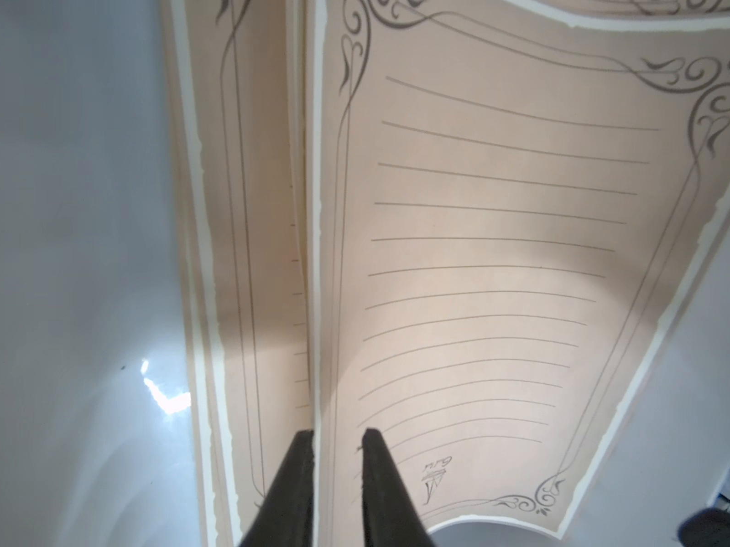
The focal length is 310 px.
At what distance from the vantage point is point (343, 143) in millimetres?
98

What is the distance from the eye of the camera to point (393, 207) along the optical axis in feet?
0.37

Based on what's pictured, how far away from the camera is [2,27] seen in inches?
2.35

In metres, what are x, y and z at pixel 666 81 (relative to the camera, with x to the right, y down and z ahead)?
(0.110, -0.066, 0.123)

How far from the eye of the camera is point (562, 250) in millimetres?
140

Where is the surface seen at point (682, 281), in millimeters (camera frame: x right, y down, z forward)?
(133, 3, 142)

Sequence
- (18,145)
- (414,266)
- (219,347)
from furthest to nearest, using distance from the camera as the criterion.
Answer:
(414,266) → (219,347) → (18,145)

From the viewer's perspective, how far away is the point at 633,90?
0.404ft

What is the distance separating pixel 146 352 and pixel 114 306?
17mm

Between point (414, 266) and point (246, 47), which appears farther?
point (414, 266)

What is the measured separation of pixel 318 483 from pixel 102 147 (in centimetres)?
13.2

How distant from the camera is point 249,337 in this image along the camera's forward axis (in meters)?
0.10

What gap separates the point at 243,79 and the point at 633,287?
6.96 inches

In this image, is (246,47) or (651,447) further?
(651,447)

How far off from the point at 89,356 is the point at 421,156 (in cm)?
12.3

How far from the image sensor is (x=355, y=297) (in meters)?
0.12

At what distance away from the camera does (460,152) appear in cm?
11.4

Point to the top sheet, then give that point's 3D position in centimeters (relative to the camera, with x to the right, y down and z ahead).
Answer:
[494,246], at (5.3, -1.0, 13.2)
